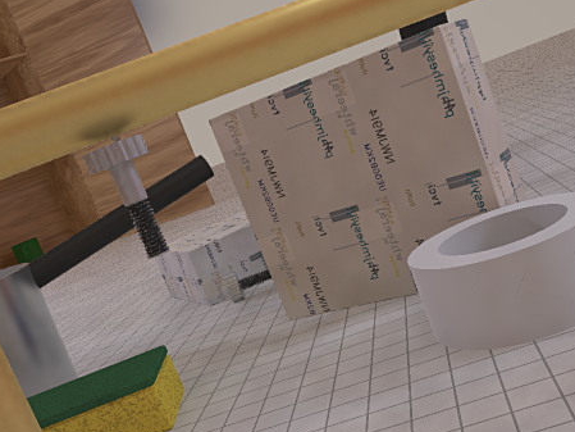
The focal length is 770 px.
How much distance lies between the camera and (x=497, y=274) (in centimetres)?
38.5

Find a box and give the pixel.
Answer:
(368, 168)

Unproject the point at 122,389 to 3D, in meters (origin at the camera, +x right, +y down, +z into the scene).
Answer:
(-0.099, 0.104, 0.464)

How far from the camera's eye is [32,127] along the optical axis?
240mm

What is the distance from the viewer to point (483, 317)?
395 mm

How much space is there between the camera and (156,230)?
246 millimetres

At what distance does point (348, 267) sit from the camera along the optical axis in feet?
1.866

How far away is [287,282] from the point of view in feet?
1.973

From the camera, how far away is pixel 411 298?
21.39 inches

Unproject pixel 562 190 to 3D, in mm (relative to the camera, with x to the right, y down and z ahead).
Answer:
(248, -23, 686)

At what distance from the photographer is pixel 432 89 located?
49.6cm

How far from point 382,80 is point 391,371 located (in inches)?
7.74

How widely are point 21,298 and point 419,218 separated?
0.301 metres

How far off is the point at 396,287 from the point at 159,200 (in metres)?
0.220

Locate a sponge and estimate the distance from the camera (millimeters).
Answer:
[109, 408], 465 millimeters
